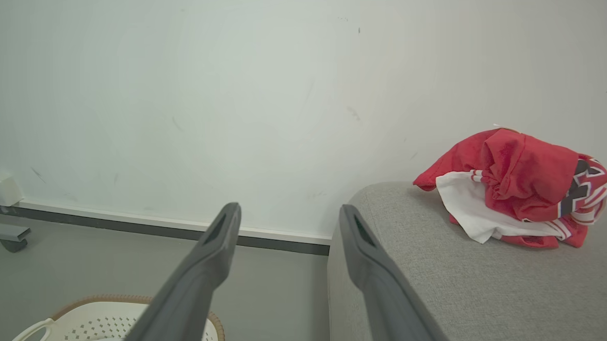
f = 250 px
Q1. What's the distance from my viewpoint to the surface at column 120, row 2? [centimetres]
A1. That's 51.5 cm.

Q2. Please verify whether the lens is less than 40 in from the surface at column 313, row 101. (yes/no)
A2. Yes.

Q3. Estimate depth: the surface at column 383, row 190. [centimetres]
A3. Depth: 47.0 cm.

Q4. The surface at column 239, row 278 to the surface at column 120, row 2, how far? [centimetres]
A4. 68.3 cm or so.

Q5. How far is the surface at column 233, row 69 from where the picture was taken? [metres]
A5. 0.562 m, roughly.

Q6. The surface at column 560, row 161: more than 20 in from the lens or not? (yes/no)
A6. No.

